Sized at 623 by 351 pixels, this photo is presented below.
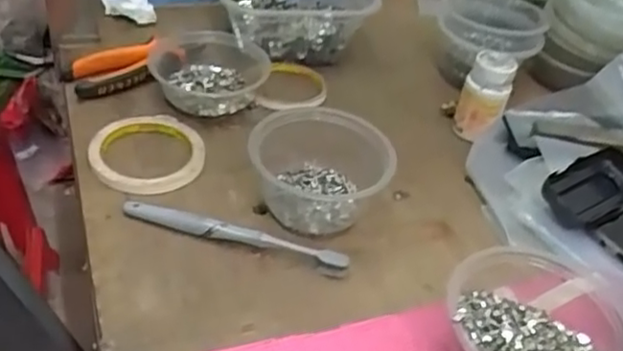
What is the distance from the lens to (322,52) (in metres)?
0.701

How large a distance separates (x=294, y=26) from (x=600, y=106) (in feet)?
1.094

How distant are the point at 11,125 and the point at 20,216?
0.376 m

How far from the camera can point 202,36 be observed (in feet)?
2.194

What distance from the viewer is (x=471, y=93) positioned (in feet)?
2.058

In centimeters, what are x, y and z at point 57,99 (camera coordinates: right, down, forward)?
(-60.0, -18.0, 153.8)

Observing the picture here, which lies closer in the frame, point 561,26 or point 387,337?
point 387,337

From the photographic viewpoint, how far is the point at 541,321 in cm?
42.3

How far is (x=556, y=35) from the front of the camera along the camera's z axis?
703mm

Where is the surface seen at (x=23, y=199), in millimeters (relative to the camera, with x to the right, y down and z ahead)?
(-535, 45, 1212)

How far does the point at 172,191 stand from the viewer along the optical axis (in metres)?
0.545

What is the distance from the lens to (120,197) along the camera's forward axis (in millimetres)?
529

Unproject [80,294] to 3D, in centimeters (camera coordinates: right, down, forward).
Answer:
(-46.2, 23.9, 130.7)

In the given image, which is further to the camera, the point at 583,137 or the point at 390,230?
the point at 583,137

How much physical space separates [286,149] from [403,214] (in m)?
0.119

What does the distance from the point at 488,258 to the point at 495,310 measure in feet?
0.110

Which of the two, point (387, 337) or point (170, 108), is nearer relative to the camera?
point (387, 337)

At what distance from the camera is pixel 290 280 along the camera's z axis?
489 mm

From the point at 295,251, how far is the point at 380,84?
31.1cm

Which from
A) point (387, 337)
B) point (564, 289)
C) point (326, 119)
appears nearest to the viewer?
point (387, 337)

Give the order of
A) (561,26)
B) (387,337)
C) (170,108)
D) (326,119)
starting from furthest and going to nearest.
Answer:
(561,26), (170,108), (326,119), (387,337)

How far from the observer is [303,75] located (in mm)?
695

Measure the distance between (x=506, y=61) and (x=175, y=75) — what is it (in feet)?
1.057
